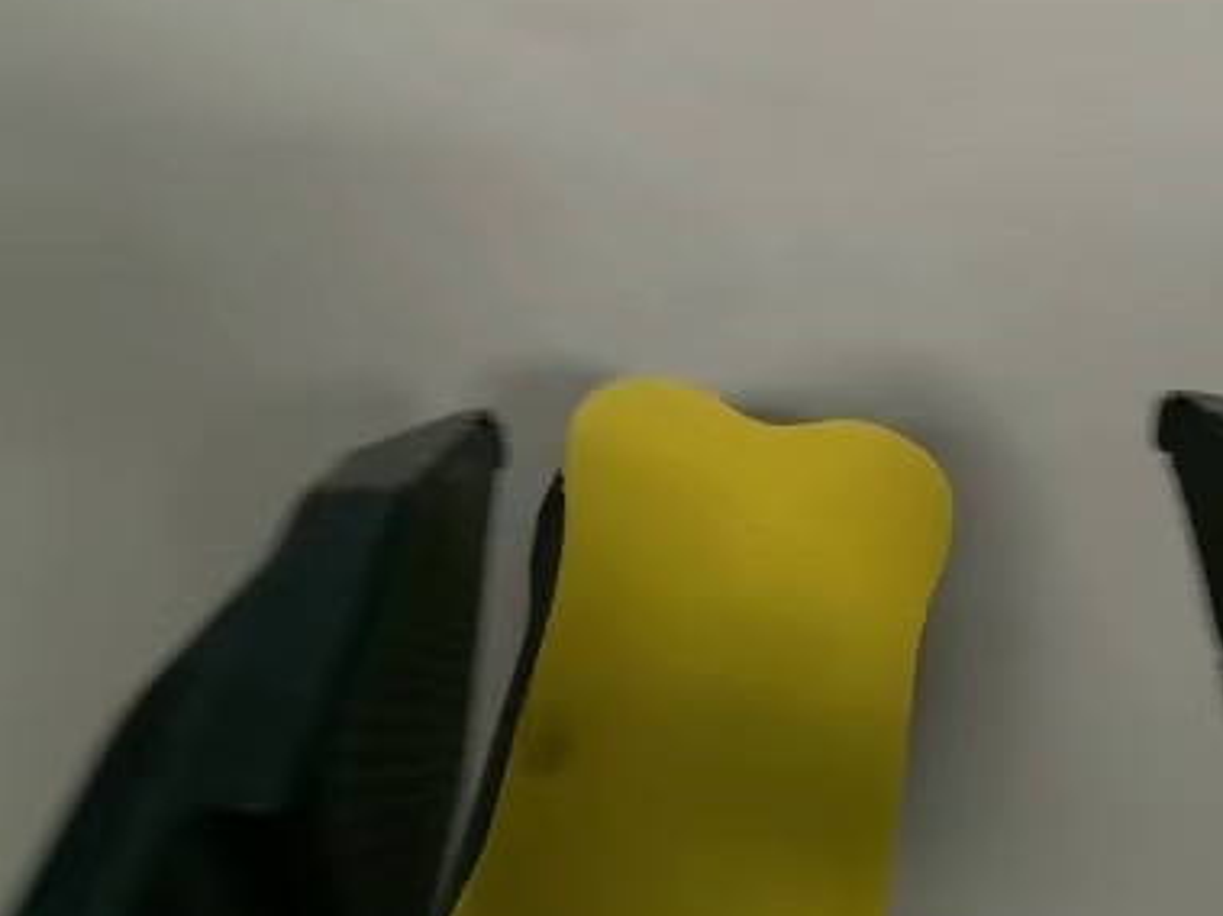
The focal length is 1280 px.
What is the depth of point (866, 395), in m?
0.14
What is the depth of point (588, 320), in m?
0.14
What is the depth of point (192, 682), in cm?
6.5
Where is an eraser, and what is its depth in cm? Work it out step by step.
Position in the image: (721, 756)
Edges: (515, 738), (898, 814)
Size in pixels = √((898 − 515)² + (814 − 738)²) = 390 px
Actual size ≈ 3.4 cm
Distance from the camera = focal length × actual size / size in pixels = 1280 × 3.4 / 390 = 11.2 cm
